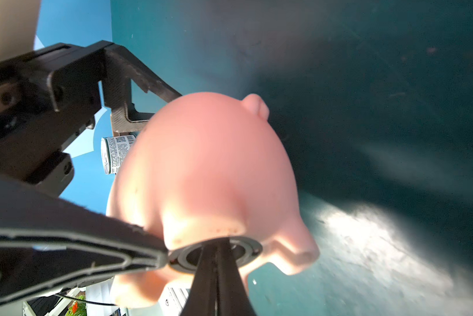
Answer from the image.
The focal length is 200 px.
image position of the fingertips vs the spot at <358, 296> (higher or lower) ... Higher.
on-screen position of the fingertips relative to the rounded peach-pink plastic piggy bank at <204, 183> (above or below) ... Below.
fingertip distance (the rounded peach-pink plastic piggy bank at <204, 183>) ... 3.9 cm.
